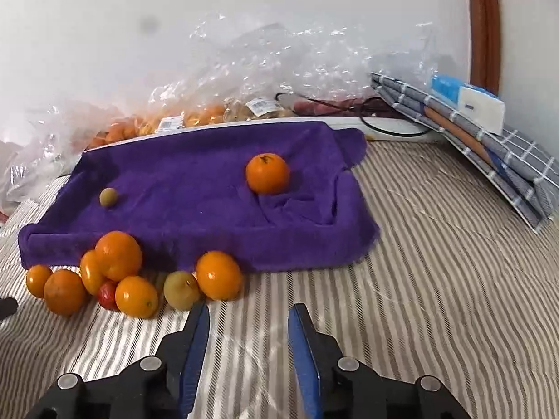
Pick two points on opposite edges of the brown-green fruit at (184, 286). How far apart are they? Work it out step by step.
Physical size ≈ 2.7 cm
Edge pixels: (168, 303), (194, 276)
Size in the image = √((194 − 168)² + (303 − 276)²) = 37 px
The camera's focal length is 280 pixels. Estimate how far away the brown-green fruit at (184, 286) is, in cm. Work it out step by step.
Distance = focal length × physical size ÷ size in the image = 280 × 2.7 ÷ 37 = 20.4 cm
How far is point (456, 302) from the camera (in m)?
0.161
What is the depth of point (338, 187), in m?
0.224
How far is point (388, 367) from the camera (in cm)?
14.3
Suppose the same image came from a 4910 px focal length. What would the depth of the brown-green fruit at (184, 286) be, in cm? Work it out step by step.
Distance = focal length × physical size ÷ size in the image = 4910 × 2.7 ÷ 37 = 358.3 cm
